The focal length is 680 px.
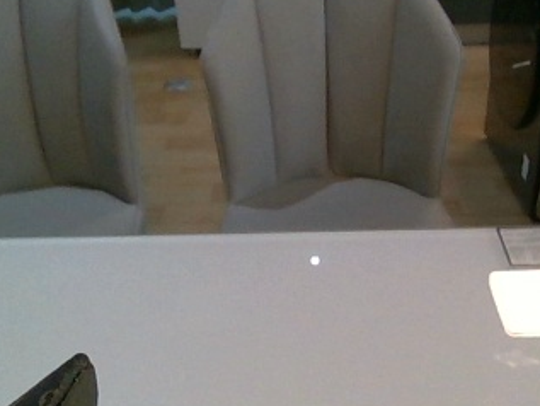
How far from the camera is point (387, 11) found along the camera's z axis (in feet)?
3.782

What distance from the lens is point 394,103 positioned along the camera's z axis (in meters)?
1.211

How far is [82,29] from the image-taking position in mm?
1228

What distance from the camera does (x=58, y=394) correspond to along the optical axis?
0.089 meters

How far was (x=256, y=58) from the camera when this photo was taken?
1197 mm

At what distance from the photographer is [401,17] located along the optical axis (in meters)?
1.144

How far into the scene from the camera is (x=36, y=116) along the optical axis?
52.79 inches

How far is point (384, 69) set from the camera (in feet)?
3.920

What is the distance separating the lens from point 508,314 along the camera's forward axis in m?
0.640
